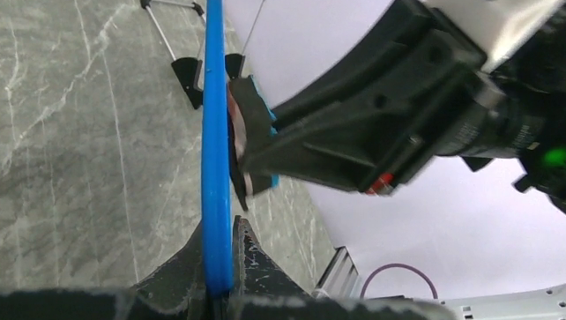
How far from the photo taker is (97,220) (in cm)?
32.1

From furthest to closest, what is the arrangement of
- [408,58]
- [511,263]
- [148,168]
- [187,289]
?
1. [511,263]
2. [148,168]
3. [408,58]
4. [187,289]

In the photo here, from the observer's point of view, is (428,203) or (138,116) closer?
(138,116)

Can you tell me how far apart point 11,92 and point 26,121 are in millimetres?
27

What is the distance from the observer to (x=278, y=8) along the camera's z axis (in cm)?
76.9

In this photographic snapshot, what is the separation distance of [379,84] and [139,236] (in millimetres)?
267

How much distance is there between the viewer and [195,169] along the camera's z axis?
474 mm

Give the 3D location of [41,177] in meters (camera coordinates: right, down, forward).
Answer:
(-0.196, 0.014, 0.291)

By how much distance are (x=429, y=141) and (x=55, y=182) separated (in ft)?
0.93

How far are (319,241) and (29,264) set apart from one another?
0.53 meters

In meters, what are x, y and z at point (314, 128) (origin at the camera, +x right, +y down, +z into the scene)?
(0.016, -0.016, 0.203)

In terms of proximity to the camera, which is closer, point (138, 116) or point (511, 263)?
point (138, 116)

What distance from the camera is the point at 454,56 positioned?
0.596 ft

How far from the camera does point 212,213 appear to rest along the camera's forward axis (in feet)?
0.26

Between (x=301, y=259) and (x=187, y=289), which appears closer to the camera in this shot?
(x=187, y=289)

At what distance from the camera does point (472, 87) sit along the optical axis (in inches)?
7.59

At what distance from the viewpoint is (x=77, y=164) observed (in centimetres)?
32.6

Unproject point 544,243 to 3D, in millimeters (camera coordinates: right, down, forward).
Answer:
(446, 145, 684)

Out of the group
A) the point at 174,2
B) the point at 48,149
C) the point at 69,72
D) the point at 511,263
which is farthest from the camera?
the point at 511,263

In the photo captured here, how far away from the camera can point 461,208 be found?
72.3cm

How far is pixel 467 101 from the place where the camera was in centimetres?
19.7

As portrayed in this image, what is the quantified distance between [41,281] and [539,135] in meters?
0.36

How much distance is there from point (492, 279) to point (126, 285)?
26.45 inches
